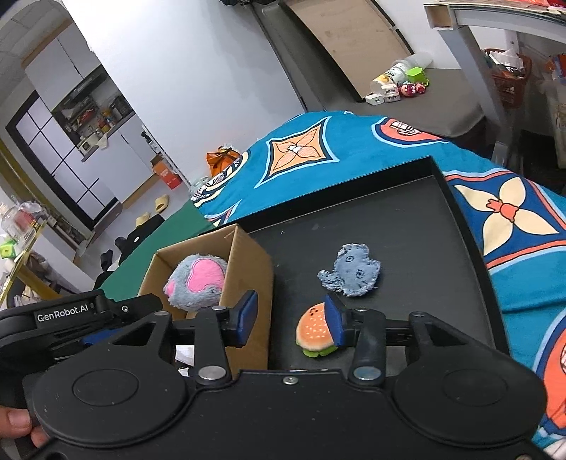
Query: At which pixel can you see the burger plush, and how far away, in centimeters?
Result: [315, 331], 24.1 cm
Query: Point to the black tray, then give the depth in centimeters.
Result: [406, 226], 30.2 cm
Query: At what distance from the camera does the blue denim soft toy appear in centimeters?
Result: Approx. 27.9 cm
